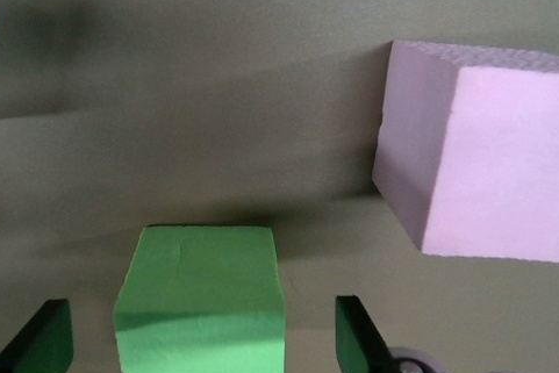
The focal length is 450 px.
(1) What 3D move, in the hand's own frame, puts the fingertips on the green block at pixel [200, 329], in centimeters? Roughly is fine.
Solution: 0 centimetres left; 0 centimetres down; 1 centimetre back
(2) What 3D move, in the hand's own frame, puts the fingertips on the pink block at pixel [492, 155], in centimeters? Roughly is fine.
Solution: 9 centimetres right; 6 centimetres up; 2 centimetres back
